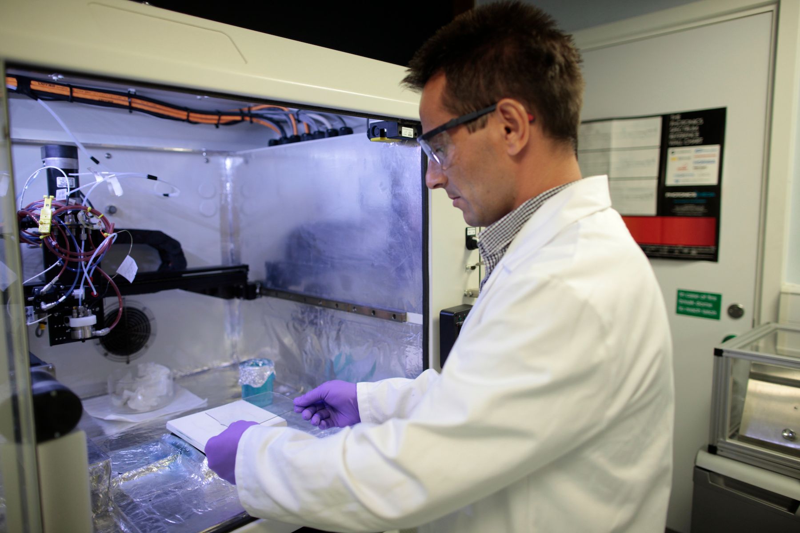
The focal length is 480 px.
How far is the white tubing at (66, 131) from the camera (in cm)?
125.8
